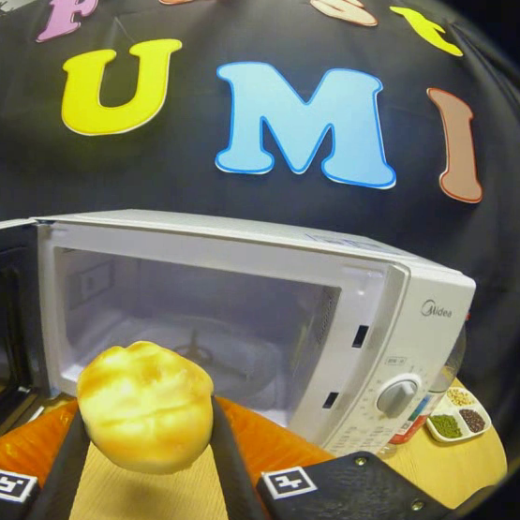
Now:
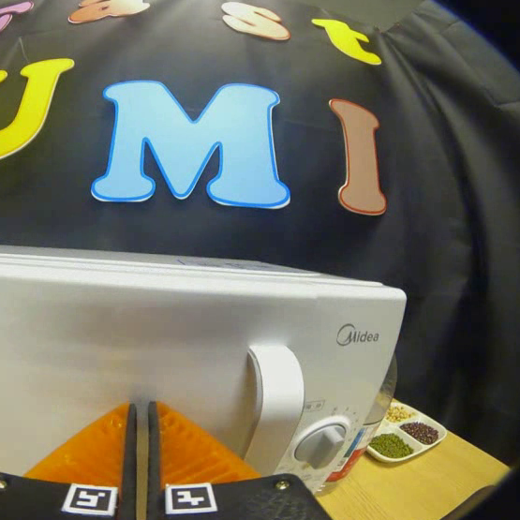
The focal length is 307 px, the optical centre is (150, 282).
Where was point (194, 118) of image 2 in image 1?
[306, 100]
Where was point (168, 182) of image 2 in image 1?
[286, 157]
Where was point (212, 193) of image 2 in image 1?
[326, 170]
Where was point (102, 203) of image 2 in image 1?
[226, 175]
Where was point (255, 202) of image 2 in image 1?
[364, 182]
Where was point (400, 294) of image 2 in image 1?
[470, 281]
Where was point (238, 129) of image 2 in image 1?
[347, 112]
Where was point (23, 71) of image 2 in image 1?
[132, 50]
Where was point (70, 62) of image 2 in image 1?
[177, 42]
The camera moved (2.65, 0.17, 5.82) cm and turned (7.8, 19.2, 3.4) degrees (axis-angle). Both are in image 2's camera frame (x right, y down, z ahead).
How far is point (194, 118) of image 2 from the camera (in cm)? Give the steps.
Match in image 1: (306, 100)
Lens distortion: too large to triangulate
Estimated depth ≈ 47.5 cm
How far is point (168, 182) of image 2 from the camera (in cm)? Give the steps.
Match in image 1: (286, 157)
Lens distortion: too large to triangulate
Estimated depth ≈ 48.6 cm
